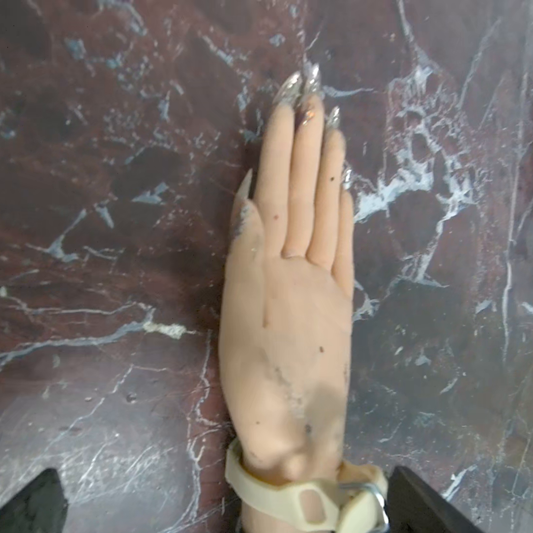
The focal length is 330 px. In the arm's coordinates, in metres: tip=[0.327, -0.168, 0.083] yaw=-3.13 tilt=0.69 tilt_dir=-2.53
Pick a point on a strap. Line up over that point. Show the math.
Strap: at (351, 507)
Where the gripper would land: (141, 400)
Error right in the image ≈ 0.052 m
Error up in the image ≈ -0.025 m
Image right, in the arm's axes = (cos(yaw), sin(yaw)) = (cos(-3.13), sin(-3.13)) = (-1.000, -0.012)
Image up, in the arm's axes = (-sin(yaw), cos(yaw)) = (0.012, -1.000)
Move = error right × image right + error up × image up = 0.052 × (-1.000, -0.012) + (-0.025) × (0.012, -1.000) = (-0.052, 0.024) m
Goal = tip + move = (0.327, -0.168) + (-0.052, 0.024) = (0.275, -0.144) m
Distance to move = √((-0.052)² + 0.024²) = 0.057 m
Lined up before moving (within 0.02 m)? 0.057 ≥ 0.02, so no
